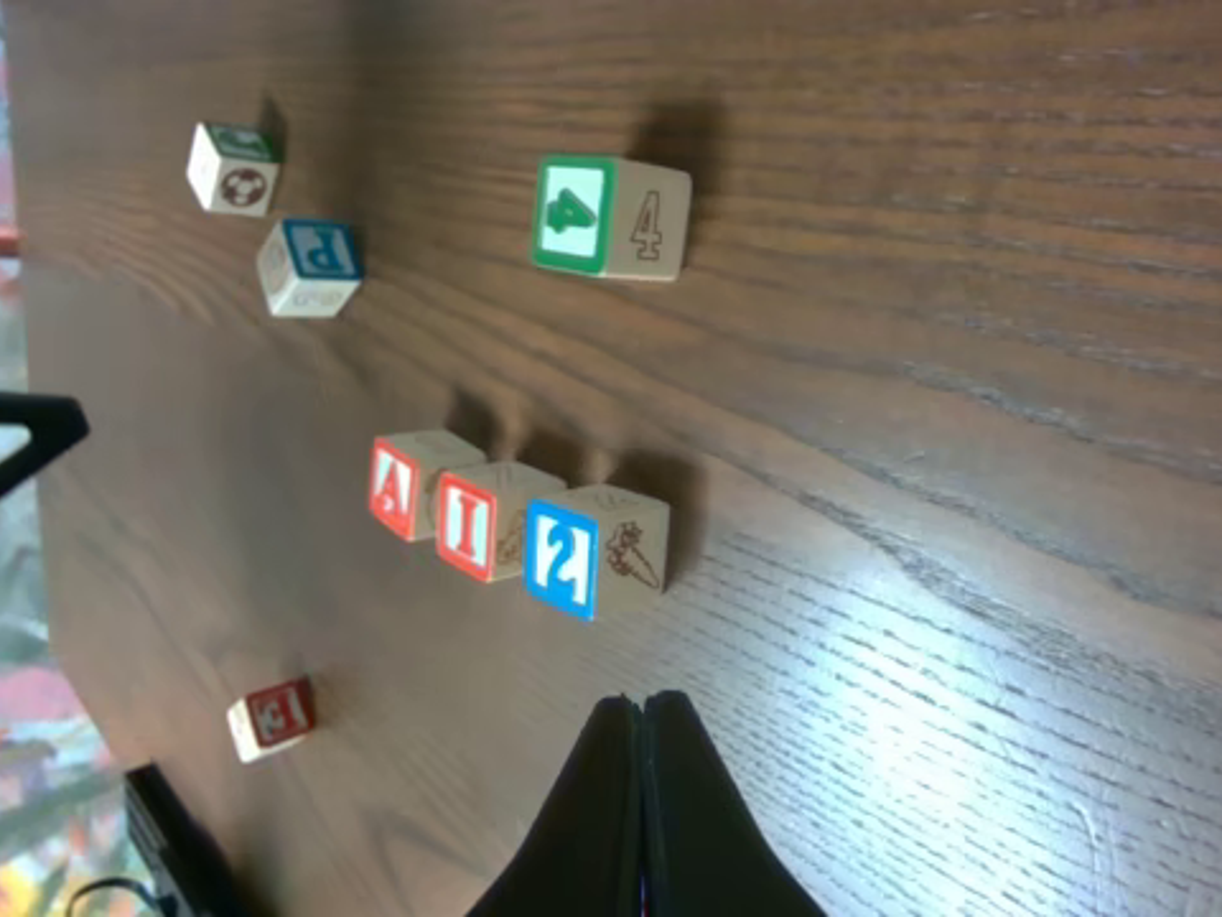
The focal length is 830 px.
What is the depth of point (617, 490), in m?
0.25
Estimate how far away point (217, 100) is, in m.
0.43
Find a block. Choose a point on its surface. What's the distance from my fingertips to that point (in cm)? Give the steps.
Where the fingertips would meet: at (629, 757), depth: about 9.5 cm
Block: at (614, 202), depth: about 20.7 cm
Forward = object depth - fingertip depth = 20.7 - 9.5 = 11.2 cm
Right of the fingertips: about -0.4 cm
Down from the fingertips: about -9.8 cm
Distance = sqrt(forward^2 + right^2 + down^2) = sqrt(11.2^2 + (-0.4)^2 + (-9.8)^2) = 14.9 cm
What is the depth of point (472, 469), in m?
0.27
